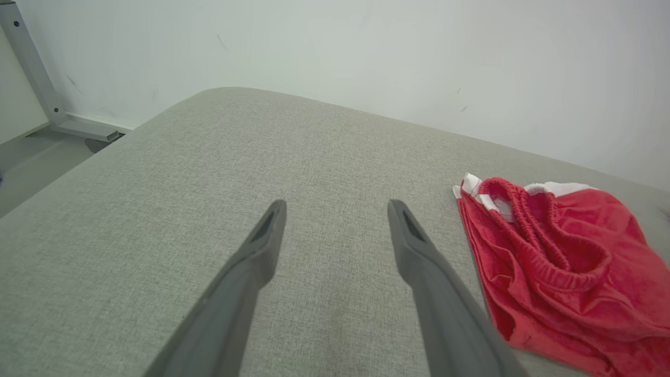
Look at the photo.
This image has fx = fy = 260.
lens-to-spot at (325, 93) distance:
0.58 meters
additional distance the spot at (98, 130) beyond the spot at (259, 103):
0.29 meters
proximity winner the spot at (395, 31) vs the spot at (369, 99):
the spot at (395, 31)
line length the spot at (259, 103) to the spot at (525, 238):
0.35 meters
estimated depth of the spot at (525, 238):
0.19 meters
